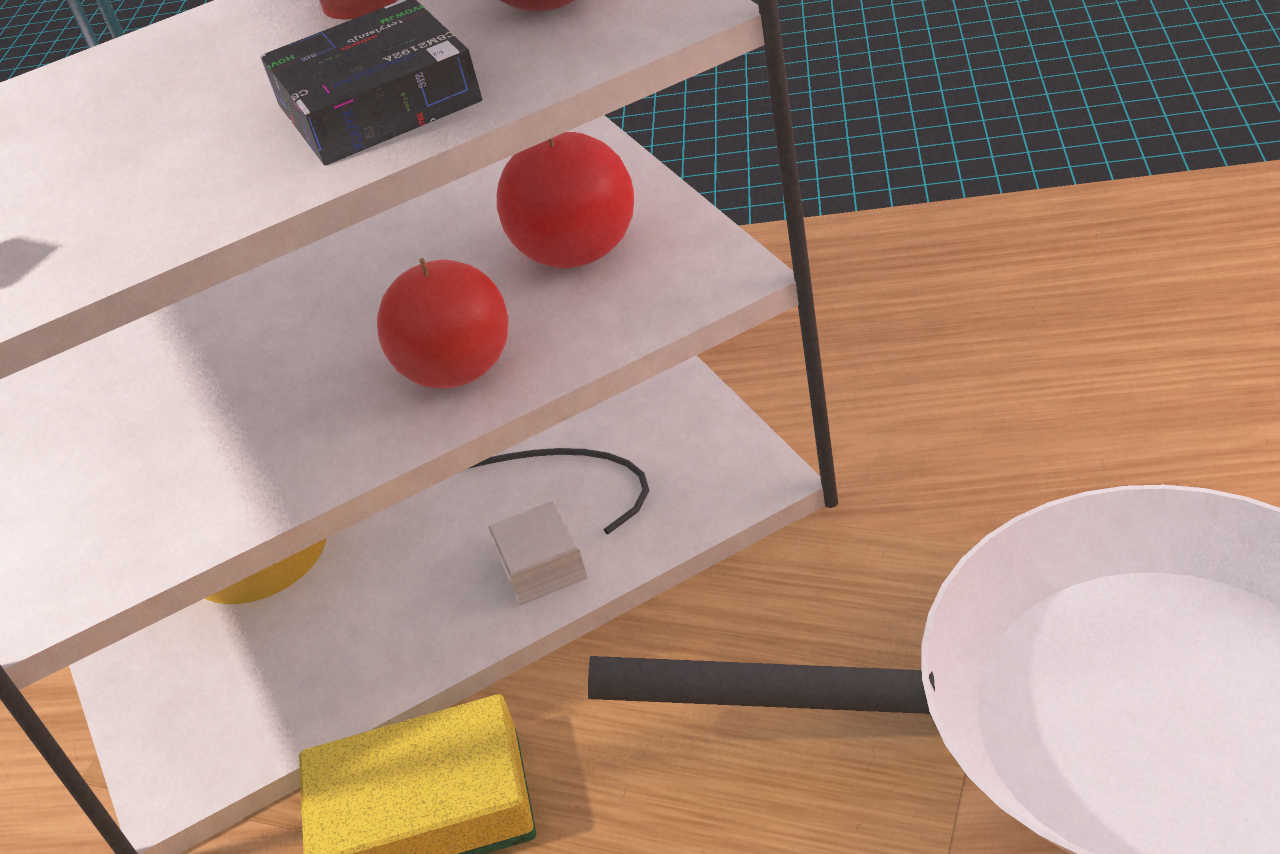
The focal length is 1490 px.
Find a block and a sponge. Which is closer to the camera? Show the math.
Block: pixel (538, 552), depth ≈ 85.6 cm
Sponge: pixel (420, 786), depth ≈ 75.8 cm
Comparison: 75.8 < 85.6
Closer to the camera: sponge
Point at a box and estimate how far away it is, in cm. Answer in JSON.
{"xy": [371, 79], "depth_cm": 64.9}
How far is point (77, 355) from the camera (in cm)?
85.8
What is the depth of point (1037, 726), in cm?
75.6
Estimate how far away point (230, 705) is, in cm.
84.7
